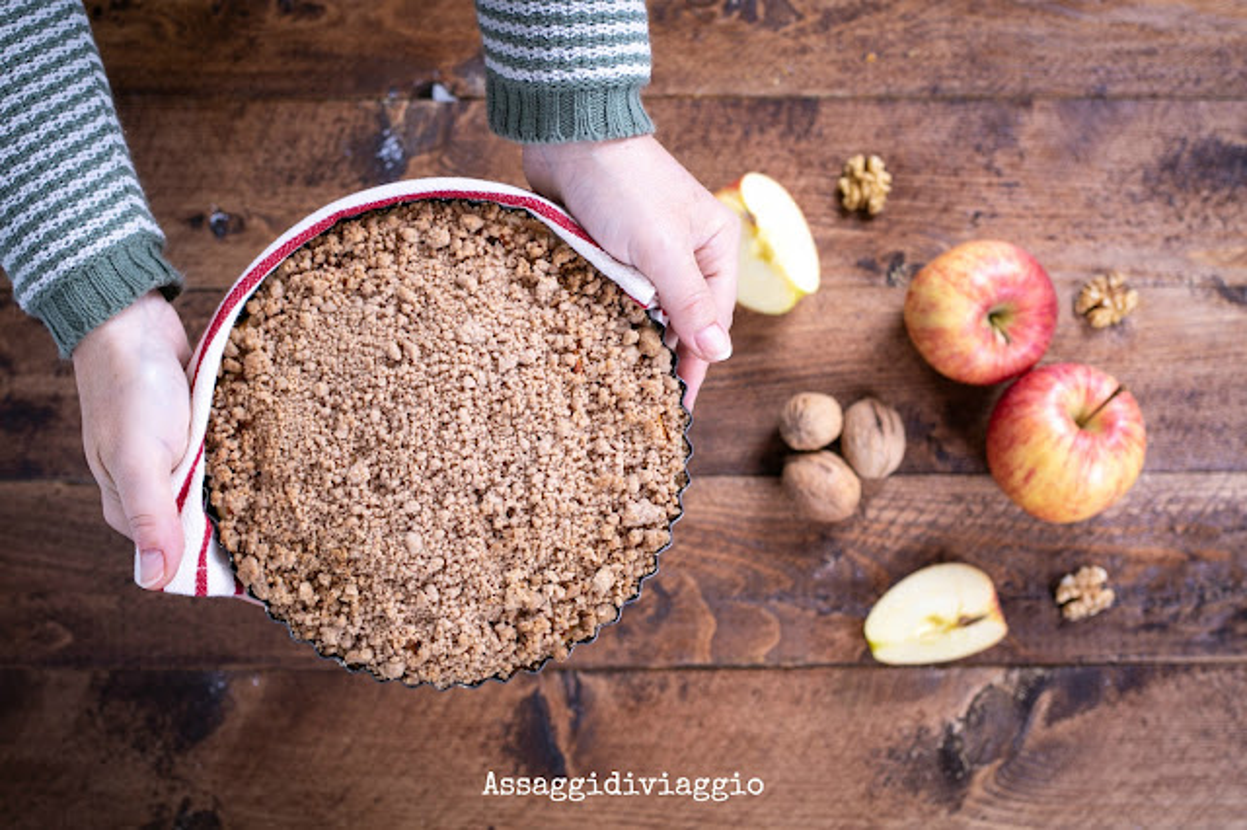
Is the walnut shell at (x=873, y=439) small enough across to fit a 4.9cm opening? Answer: Yes
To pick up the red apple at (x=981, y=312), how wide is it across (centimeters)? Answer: 7.3cm
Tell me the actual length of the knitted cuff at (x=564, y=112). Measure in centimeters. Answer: 7.1cm
